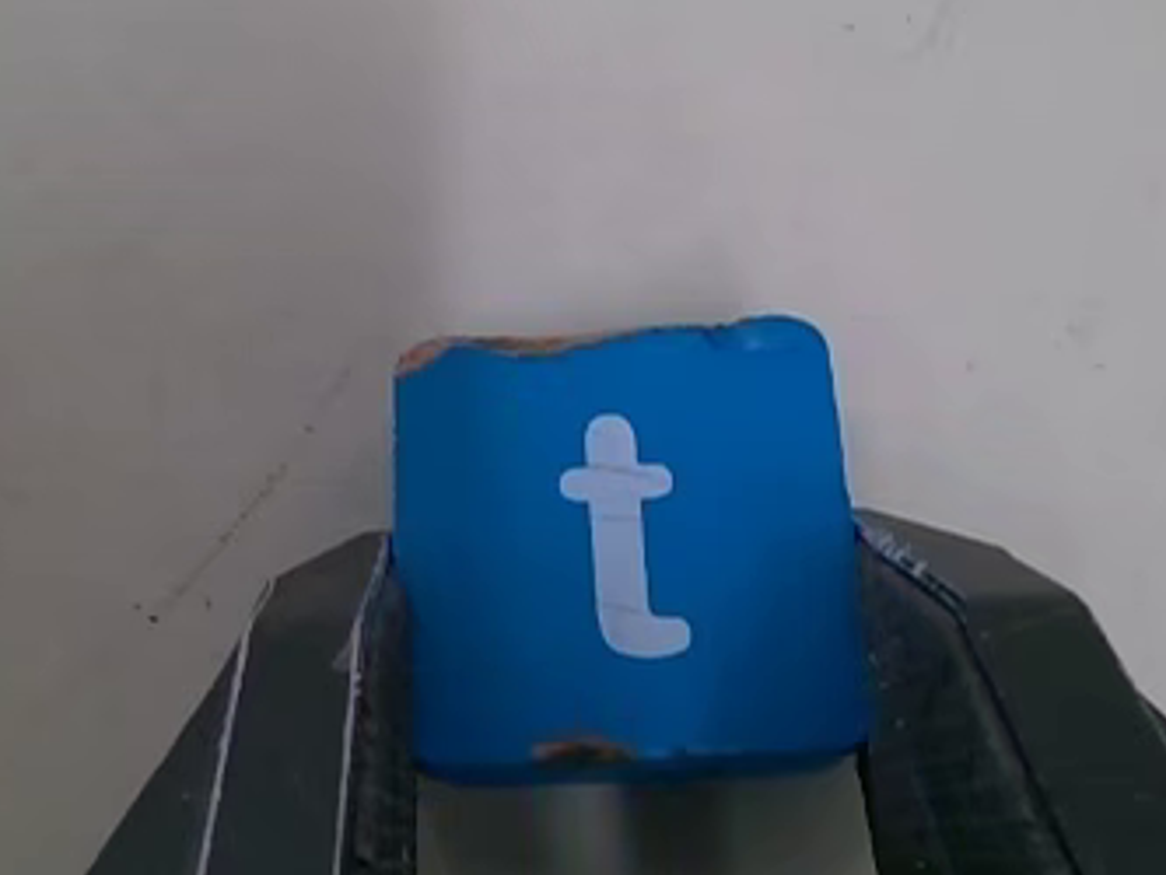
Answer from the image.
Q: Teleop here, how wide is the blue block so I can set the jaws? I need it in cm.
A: 3.0 cm
